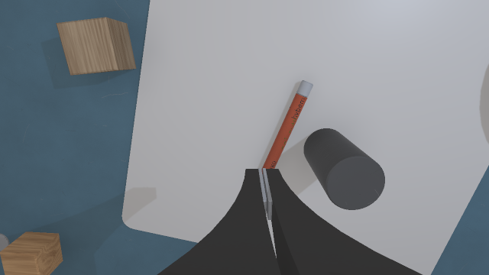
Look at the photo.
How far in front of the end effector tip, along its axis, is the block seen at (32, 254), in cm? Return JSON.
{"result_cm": 9.0}
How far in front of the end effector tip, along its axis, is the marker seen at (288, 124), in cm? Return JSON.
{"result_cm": 10.6}
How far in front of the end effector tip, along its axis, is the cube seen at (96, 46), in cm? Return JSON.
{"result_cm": 8.2}
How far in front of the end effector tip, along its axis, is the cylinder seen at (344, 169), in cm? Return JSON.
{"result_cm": 3.7}
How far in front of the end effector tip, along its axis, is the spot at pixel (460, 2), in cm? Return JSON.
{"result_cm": 11.4}
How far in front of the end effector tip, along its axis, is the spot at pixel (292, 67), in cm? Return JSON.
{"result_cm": 11.6}
